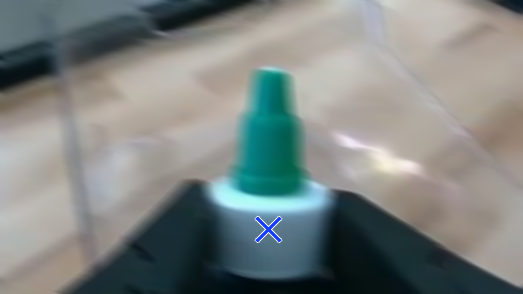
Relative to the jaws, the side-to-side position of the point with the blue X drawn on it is 0.3 cm left.
